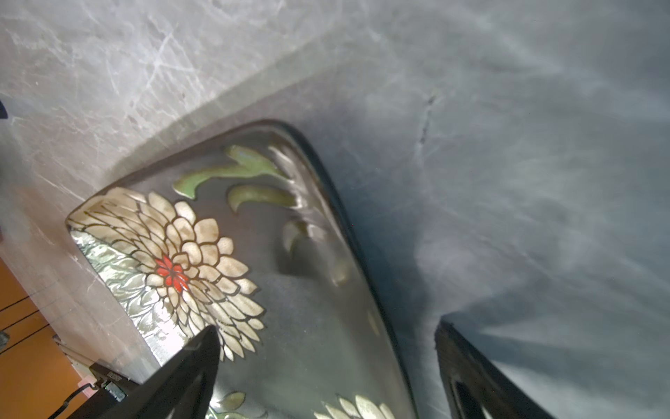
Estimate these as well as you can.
What's the depth to the point at [228, 389]? Give it in centimetres. Its depth is about 18.3 cm.
The point at [531, 245] or the point at [330, 350]: which one is nearer the camera? Closer: the point at [531, 245]
From this vantage point, how far off is the point at [148, 189]? Give it in centimetres. About 11.9 cm from the camera.
Quick one: depth of the point at [484, 404]? Give it in centimetres. Estimated at 6.7 cm.
how far is it the point at [114, 313] to the point at [330, 350]
Give it in centimetres. It's about 29.7 cm.
